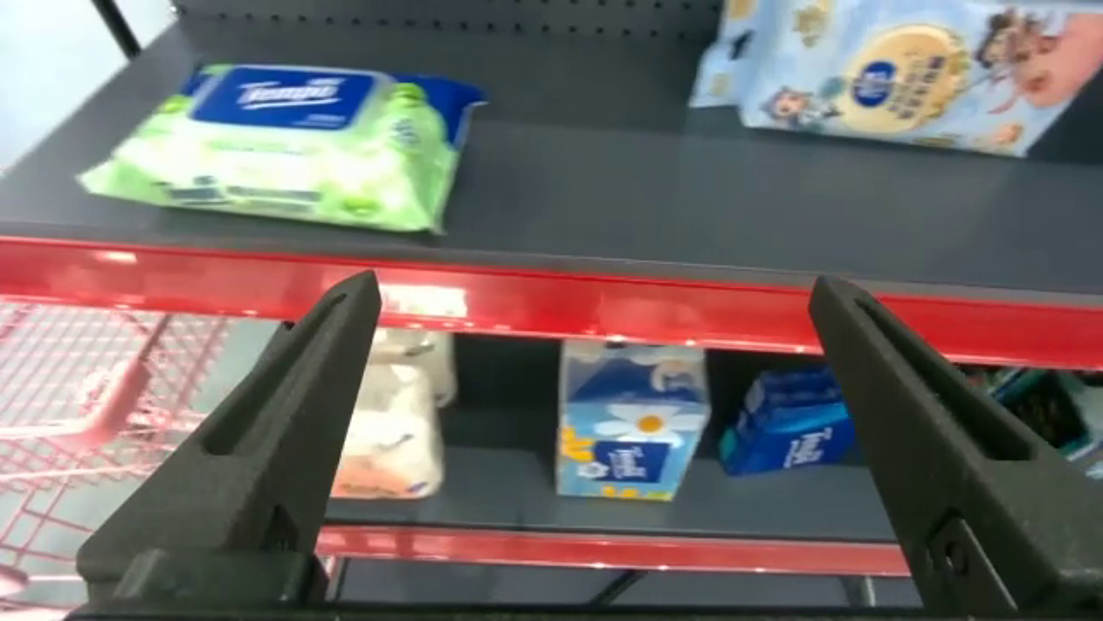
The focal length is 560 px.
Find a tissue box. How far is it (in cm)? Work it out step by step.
Position in the image: (633, 394)
Endpoints: (560, 417), (704, 425)
Size in the image = √((704 - 560)² + (425 - 417)²) = 144 px
True size ≈ 13.7 cm
Distance from the camera = focal length · true size / size in the image = 560 · 13.7 / 144 = 53.3 cm
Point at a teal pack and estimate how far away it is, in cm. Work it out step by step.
Position in the image: (304, 144)
Endpoints: (142, 125), (458, 158)
Size in the image = √((458 - 142)² + (158 - 125)²) = 318 px
True size ≈ 17.6 cm
Distance from the camera = focal length · true size / size in the image = 560 · 17.6 / 318 = 31.0 cm
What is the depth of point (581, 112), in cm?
42.4
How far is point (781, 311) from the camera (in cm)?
31.8
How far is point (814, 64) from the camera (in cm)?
37.6
